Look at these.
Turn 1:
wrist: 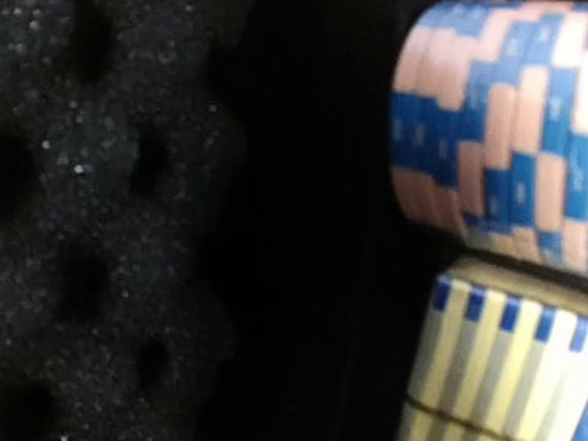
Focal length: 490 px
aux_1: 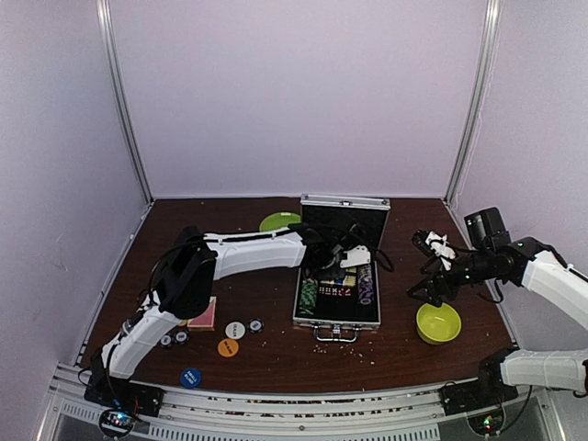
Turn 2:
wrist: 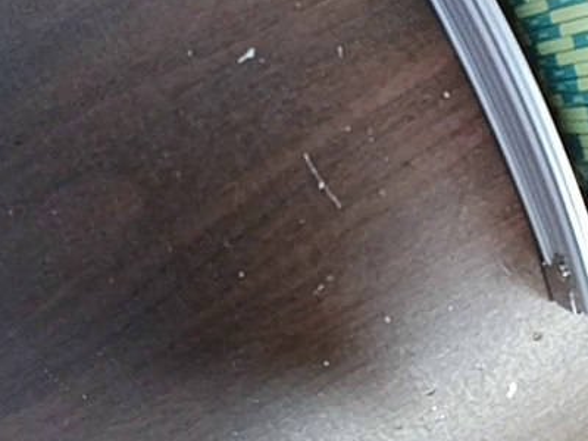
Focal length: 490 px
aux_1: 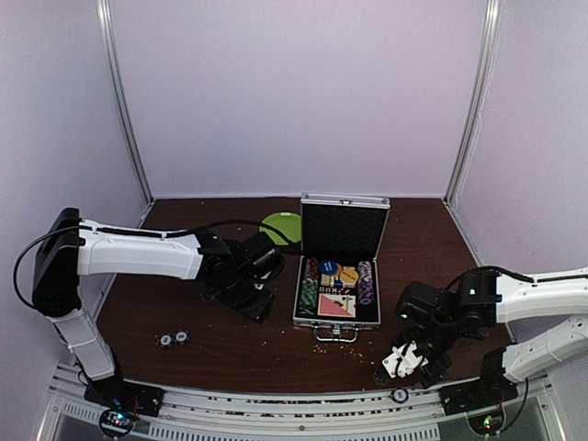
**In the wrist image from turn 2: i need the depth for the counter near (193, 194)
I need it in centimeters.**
14.5 centimeters

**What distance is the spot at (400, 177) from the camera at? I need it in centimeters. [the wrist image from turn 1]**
6.7 centimeters

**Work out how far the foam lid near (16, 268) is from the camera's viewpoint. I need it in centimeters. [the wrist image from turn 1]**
5.4 centimeters

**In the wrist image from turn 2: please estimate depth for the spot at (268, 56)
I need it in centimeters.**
14.3 centimeters

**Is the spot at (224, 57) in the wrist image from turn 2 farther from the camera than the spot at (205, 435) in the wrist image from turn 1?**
yes

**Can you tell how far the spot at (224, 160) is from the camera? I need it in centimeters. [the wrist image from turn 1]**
8.1 centimeters

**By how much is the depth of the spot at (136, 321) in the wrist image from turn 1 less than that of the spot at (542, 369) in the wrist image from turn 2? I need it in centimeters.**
6.6 centimeters

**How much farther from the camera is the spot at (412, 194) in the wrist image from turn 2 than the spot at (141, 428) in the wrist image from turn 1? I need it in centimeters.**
6.4 centimeters

